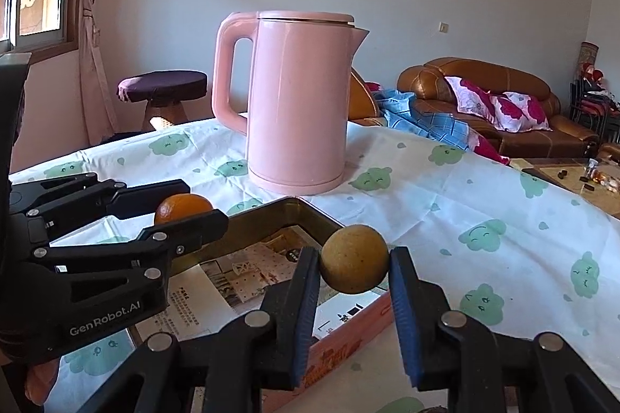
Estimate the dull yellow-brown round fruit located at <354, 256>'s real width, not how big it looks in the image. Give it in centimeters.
2.4 cm
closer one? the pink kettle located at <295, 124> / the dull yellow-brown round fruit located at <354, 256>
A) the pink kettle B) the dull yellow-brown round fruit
B
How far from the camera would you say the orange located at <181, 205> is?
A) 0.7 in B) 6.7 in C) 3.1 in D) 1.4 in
B
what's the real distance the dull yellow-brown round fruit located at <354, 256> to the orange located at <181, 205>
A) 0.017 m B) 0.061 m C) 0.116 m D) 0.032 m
C
